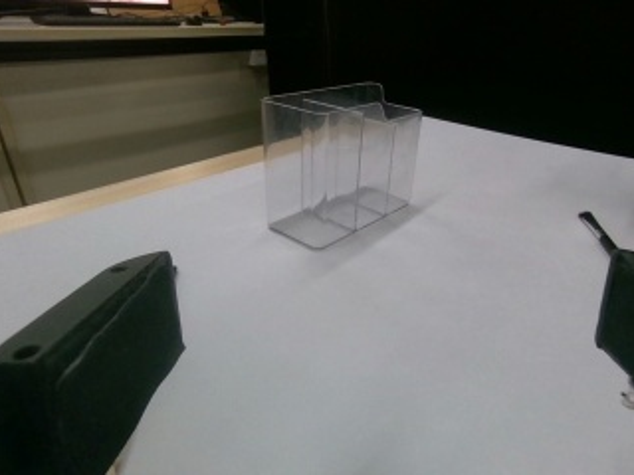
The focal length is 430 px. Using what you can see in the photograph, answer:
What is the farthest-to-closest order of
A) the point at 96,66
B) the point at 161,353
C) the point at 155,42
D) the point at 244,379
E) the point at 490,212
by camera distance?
the point at 96,66
the point at 155,42
the point at 490,212
the point at 244,379
the point at 161,353

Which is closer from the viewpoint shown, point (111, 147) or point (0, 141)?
point (0, 141)

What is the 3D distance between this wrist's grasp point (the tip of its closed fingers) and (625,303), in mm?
55

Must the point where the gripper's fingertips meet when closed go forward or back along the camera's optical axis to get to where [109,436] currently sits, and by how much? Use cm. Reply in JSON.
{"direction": "back", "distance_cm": 4.7}

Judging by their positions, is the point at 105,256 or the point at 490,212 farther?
the point at 490,212

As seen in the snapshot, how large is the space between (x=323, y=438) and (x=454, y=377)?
0.241 feet

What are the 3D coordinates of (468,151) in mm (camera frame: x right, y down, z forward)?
(196, -111, 544)

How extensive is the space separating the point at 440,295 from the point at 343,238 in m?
0.094

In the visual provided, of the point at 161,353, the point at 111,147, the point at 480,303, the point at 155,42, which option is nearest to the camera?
the point at 161,353

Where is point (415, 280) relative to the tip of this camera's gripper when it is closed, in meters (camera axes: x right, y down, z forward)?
(0.049, 0.021, 0.172)

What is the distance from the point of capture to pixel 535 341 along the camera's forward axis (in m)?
0.232

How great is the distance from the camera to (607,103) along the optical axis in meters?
0.965

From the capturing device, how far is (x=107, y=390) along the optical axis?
66mm

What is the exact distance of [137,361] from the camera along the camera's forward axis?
73 mm

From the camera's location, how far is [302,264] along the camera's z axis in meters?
0.302

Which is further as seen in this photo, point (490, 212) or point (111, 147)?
point (111, 147)

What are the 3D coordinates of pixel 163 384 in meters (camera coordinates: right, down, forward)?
(-0.071, 0.069, 0.206)

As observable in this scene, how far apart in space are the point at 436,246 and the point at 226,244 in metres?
0.159

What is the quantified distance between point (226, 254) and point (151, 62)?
4.601 ft

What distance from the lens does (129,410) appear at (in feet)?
0.231

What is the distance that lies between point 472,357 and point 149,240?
240 mm

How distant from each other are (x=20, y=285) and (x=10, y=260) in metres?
0.037

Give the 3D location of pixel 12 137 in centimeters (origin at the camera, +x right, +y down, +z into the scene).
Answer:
(-85.5, -28.2, 126.4)

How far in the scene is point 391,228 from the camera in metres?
0.350

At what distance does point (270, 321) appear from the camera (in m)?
0.247

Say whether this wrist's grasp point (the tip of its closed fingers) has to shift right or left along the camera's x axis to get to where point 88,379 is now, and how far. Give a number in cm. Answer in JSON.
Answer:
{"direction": "left", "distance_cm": 4.9}

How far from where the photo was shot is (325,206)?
0.989 feet
